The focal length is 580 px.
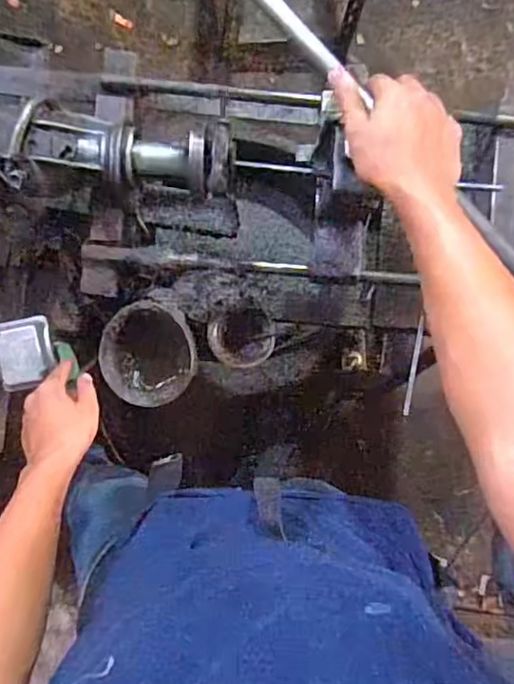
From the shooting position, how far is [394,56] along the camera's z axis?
1.412 metres

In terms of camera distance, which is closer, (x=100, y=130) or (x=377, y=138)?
(x=377, y=138)

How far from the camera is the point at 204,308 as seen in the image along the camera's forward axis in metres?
0.695

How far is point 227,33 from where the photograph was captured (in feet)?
4.199

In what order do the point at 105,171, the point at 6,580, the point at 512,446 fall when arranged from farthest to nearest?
the point at 105,171 > the point at 6,580 > the point at 512,446

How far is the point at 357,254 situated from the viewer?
2.176ft

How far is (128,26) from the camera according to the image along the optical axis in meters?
1.376

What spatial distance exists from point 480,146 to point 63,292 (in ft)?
1.878

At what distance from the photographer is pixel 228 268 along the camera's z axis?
68.3 cm

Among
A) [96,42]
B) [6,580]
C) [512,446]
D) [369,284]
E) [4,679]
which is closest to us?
[512,446]

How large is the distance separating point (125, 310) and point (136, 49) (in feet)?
3.108

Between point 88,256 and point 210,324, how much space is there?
0.161m

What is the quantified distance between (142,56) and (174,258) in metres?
0.914

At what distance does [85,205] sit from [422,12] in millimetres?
1099

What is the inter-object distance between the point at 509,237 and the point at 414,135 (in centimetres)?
32.4

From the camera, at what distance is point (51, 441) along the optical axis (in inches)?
21.68

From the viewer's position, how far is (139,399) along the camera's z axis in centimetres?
72.2

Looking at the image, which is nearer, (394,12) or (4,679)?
(4,679)

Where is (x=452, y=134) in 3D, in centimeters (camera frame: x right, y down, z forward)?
(16.2, -17.2, 47.8)

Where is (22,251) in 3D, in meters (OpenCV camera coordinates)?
(-0.297, -0.115, 0.731)

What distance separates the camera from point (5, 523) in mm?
474

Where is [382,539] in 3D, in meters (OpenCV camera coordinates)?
(0.112, 0.177, 0.515)
